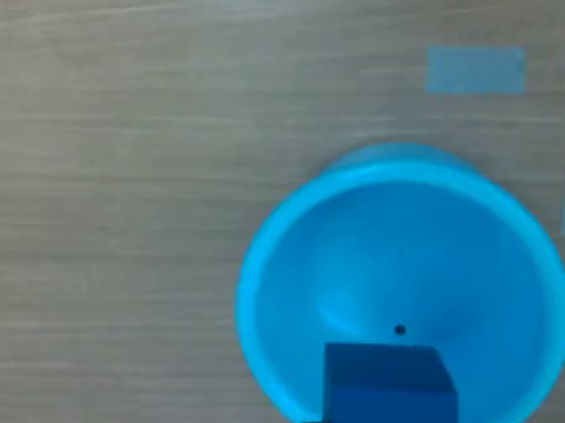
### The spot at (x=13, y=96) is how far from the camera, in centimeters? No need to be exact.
32 cm

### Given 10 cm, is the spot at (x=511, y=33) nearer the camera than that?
no

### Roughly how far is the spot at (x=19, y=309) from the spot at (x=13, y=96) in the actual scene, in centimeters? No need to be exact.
10 cm

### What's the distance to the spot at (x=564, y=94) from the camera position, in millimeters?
285 mm

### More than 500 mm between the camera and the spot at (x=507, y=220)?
no

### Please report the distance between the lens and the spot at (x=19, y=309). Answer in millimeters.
345 mm

